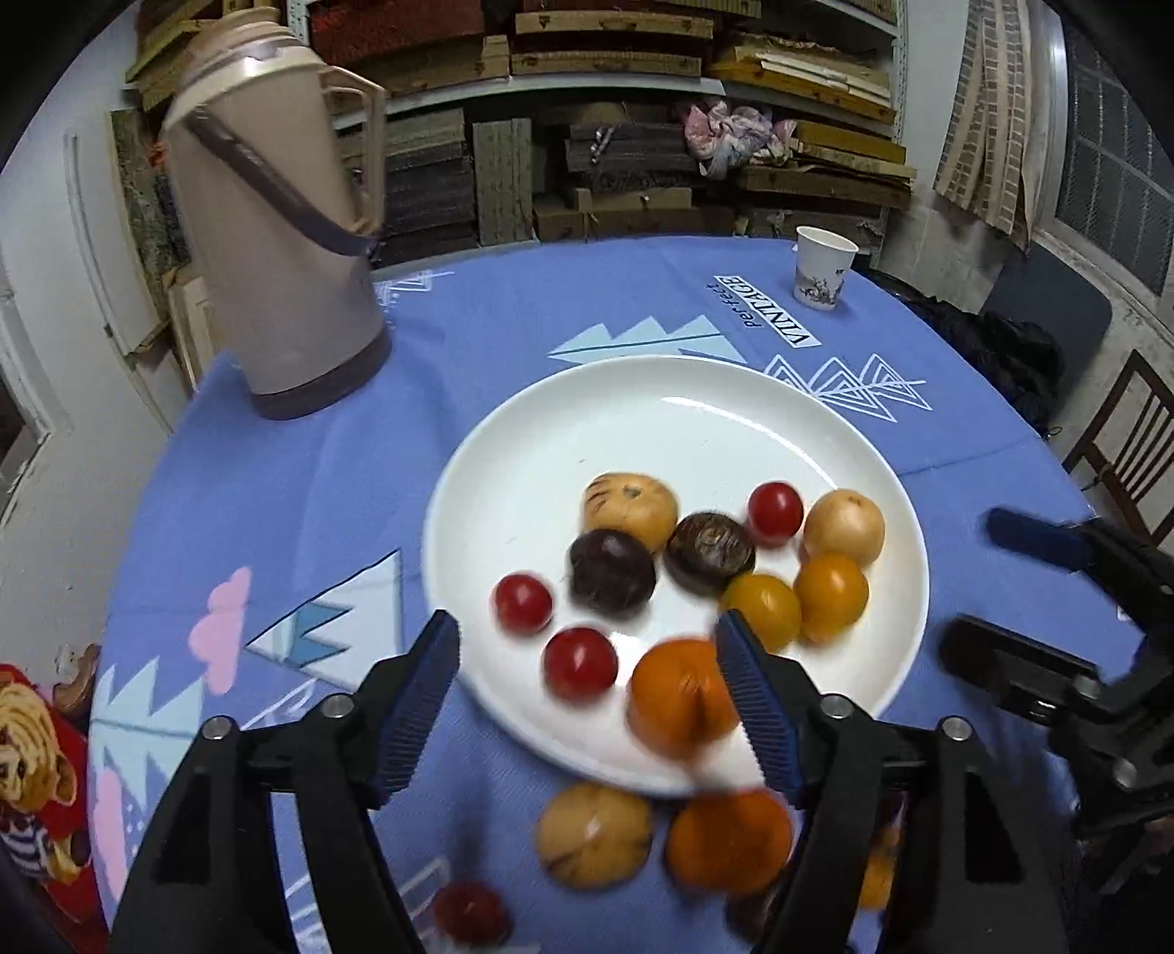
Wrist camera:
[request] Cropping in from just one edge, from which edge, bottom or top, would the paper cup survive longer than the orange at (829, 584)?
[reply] bottom
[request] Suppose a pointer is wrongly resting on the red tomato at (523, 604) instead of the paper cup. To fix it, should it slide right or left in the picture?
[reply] right
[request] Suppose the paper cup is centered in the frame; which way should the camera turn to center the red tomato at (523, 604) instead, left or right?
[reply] left
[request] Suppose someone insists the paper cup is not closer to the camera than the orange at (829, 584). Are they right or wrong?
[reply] right
